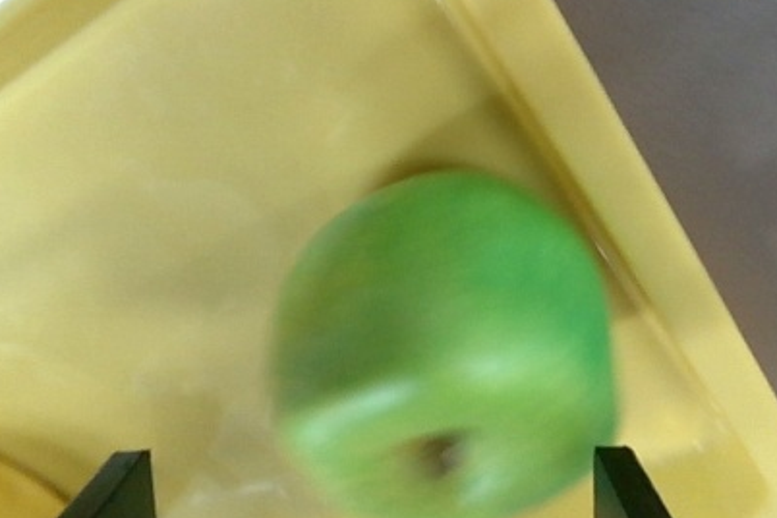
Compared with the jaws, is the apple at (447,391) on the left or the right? Right
